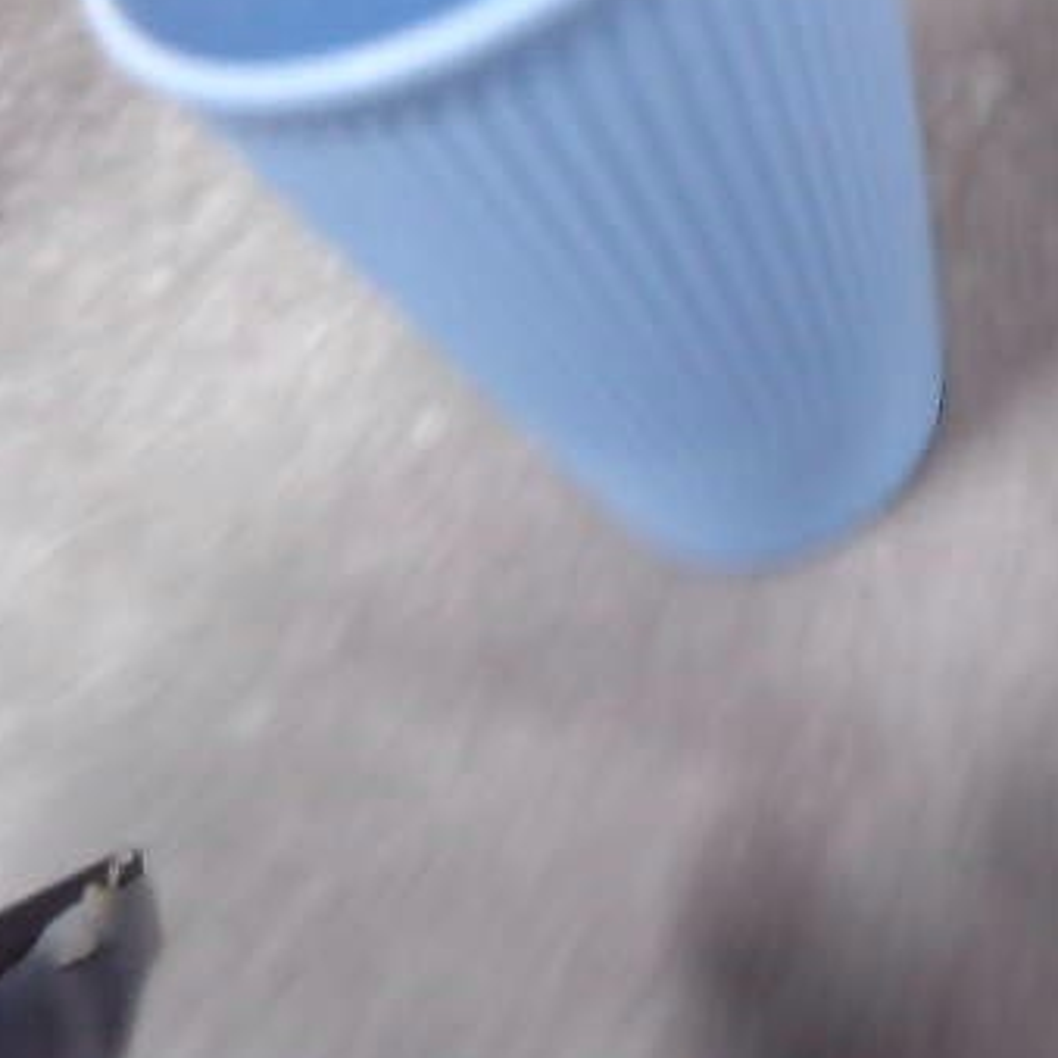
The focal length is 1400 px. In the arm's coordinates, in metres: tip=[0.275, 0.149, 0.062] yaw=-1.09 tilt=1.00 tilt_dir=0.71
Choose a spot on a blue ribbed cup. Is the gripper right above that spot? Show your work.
Blue ribbed cup: pixel (597, 110)
Going straight down, the gripper lands at: (788, 1051)
Gap right in the picture ≈ 0.011 m (measured parallel to the ground, though from here the point appears left of the landing spot)
Gap up in the picture ≈ 0.053 m
Picture right, in the arm's axes = (cos(yaw), sin(yaw)) = (cos(-1.09), sin(-1.09)) = (0.462, -0.887)
Picture up, in the arm's axes = (-sin(yaw), cos(yaw)) = (0.887, 0.462)
Move = gap right * picture right + gap up * picture up = 0.011 * (0.462, -0.887) + 0.053 * (0.887, 0.462) = (0.052, 0.015) m
Target = tip + move = (0.275, 0.149) + (0.052, 0.015) = (0.327, 0.164) m
Length of the move = sqrt(0.052^2 + 0.015^2) = 0.054 m
Lined up (within 0.02 m)? 0.054 >= 0.02, so no
